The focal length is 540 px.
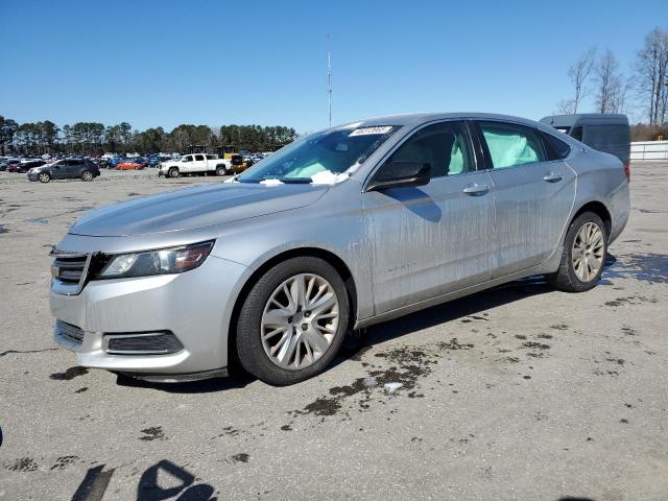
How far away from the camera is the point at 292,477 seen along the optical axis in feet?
7.47

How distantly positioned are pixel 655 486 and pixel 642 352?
5.04 feet

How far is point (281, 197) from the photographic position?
10.4ft

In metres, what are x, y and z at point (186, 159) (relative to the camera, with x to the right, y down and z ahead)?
(-11.66, -7.21, 42.75)

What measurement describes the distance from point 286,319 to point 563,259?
2.73 metres

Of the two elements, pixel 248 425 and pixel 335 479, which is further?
pixel 248 425

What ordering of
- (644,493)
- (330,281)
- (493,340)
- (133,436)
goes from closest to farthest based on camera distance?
(644,493) < (133,436) < (330,281) < (493,340)

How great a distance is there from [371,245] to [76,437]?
1.88 m

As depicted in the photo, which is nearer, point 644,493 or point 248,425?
point 644,493

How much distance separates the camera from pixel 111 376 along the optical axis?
340 cm

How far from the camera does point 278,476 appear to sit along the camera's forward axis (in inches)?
90.2

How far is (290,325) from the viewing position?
3.09 meters

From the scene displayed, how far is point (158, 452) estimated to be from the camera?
2.50 m

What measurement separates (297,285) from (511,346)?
1585 mm

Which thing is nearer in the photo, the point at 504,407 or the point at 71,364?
the point at 504,407

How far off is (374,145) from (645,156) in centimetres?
4589

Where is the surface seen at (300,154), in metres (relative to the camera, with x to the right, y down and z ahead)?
(-0.26, -0.73, 4.15)

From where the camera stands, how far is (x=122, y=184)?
29.9m

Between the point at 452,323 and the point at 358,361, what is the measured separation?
1.04m

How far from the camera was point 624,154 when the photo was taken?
595 inches

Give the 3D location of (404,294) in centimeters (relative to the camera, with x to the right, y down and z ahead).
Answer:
(46, 29, 352)

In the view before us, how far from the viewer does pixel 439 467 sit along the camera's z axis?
2307 millimetres

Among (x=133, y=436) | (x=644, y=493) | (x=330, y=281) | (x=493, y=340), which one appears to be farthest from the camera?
(x=493, y=340)
